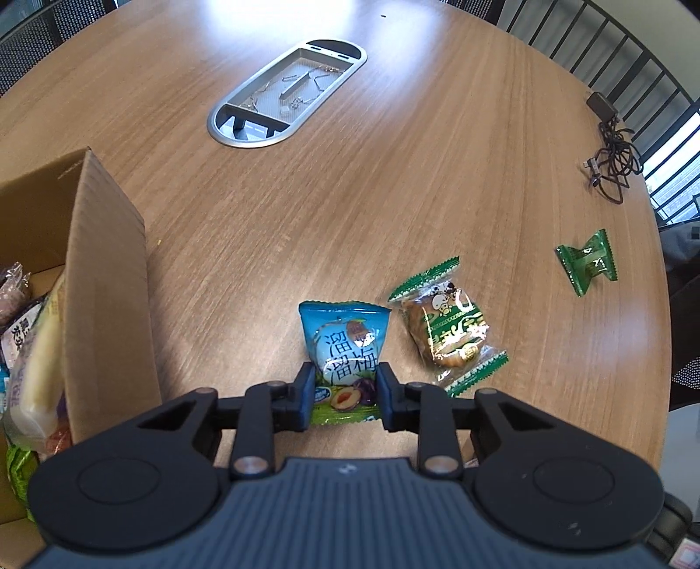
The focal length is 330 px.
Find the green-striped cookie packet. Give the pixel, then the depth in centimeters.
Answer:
(449, 331), 19.6 centimeters

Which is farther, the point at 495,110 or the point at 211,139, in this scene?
the point at 495,110

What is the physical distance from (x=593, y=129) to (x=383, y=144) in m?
0.47

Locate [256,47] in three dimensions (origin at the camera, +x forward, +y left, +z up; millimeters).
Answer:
(309, 112, 308)

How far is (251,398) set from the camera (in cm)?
9.0

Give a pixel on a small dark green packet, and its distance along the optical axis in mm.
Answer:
(589,263), 244 mm

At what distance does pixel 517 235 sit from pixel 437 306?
5.25 inches

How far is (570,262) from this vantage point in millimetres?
259

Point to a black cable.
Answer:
(610,153)

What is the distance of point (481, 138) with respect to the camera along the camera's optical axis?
1.006 ft

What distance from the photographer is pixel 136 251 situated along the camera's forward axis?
157 millimetres

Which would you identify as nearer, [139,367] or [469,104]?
[139,367]

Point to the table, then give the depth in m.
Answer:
(350, 188), 0.247 m

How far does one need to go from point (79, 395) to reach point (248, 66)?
36.1cm

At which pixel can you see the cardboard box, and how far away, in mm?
[110,280], 121 mm

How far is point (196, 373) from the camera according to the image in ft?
0.59

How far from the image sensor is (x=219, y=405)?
0.09 meters

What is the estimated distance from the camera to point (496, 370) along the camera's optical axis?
8.44 inches

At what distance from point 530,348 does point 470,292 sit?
68 millimetres

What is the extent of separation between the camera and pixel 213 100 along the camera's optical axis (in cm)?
26.3

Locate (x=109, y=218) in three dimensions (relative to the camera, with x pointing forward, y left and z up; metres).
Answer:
(0.128, 0.118, 0.038)

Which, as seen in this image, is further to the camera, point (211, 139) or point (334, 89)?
point (334, 89)

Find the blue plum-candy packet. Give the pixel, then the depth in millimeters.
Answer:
(346,350), 150 millimeters
